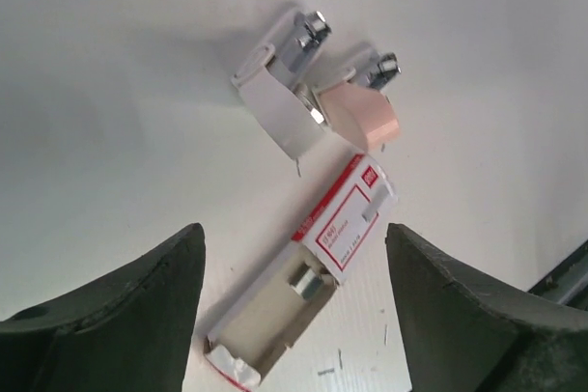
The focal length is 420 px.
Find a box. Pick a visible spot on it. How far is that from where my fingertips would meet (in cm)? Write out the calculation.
Where the fingertips would meet: at (295, 234), depth ≈ 14.9 cm
Box: at (266, 322), depth ≈ 21.6 cm
Forward = object depth - fingertip depth = 21.6 - 14.9 = 6.7 cm
Right of the fingertips ≈ -1.6 cm
Down from the fingertips ≈ 5.3 cm
Straight-line distance = √(forward² + right² + down²) = √(6.7² + (-1.6)² + 5.3²) = 8.7 cm
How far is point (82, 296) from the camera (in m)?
0.084
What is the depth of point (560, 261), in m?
0.455
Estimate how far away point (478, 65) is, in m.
0.338
